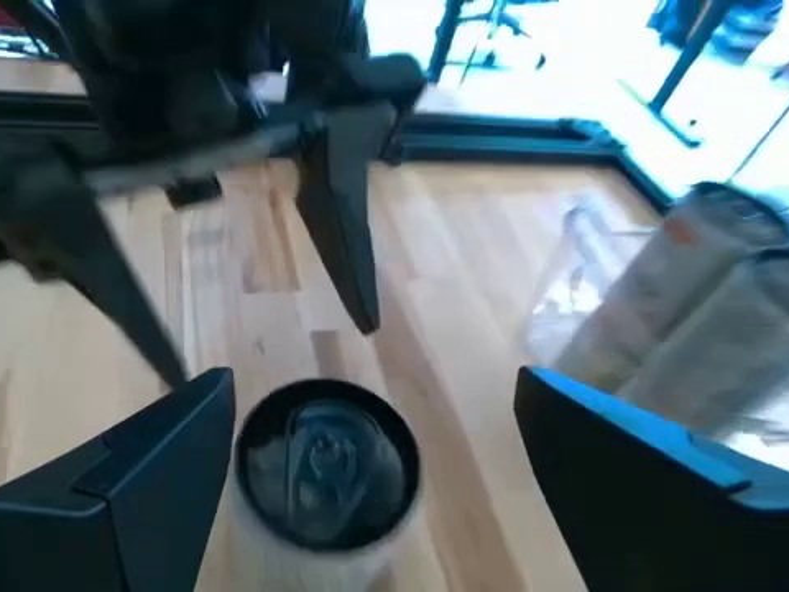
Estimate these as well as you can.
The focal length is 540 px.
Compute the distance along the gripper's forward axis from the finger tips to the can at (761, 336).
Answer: 5.1 inches
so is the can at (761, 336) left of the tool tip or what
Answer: No
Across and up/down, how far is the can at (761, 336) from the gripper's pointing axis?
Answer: 7.4 inches right / 1.9 inches down
